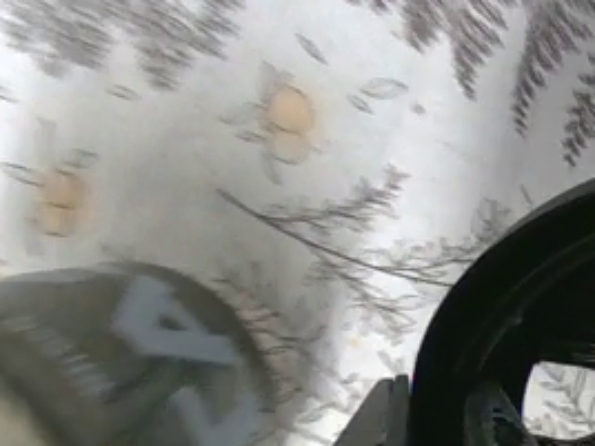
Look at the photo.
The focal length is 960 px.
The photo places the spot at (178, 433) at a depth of 16.7 centimeters.
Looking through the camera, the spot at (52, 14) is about 23.4 centimeters away.
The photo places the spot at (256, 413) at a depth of 20.9 centimeters.
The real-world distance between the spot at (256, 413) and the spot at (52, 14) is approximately 10.3 centimeters.
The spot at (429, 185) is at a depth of 20.7 centimeters.
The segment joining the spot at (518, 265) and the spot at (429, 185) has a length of 7.3 centimeters.
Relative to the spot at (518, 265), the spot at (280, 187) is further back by 8.4 centimeters.
